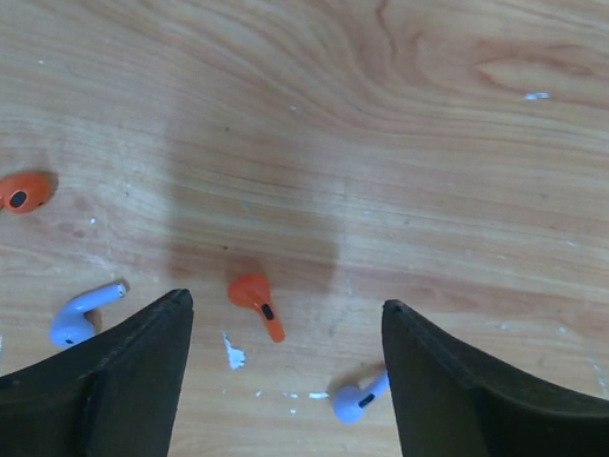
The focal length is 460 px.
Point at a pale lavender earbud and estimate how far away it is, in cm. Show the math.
Location: (72, 329)
Endpoints: (55, 344), (116, 283)
Span in the image = √((116 - 55)² + (344 - 283)²) = 86 px
Physical span ≈ 3.1 cm
Depth = focal length × physical span / span in the image = 460 × 3.1 / 86 = 16.6 cm
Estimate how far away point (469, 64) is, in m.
0.173
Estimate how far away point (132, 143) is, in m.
0.166
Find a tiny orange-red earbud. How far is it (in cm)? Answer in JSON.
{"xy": [22, 192], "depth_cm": 15.2}
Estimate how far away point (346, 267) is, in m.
0.189
